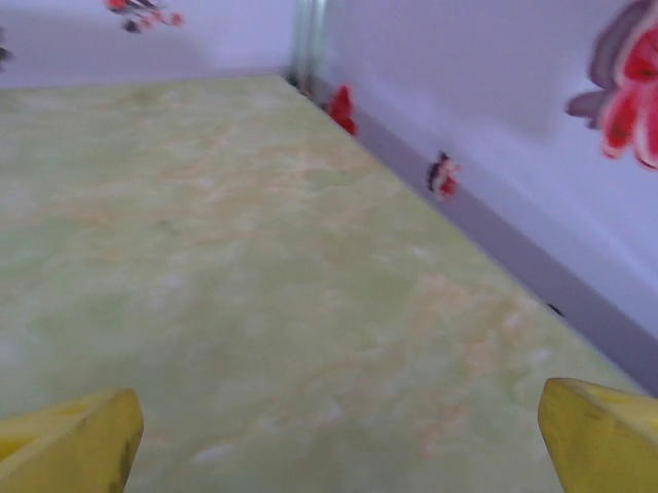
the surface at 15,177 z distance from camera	10.2 inches
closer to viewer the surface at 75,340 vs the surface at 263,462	the surface at 263,462
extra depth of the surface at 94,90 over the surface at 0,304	6.8 inches
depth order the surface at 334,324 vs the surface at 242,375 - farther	the surface at 334,324
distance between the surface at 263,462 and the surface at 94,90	14.3 inches
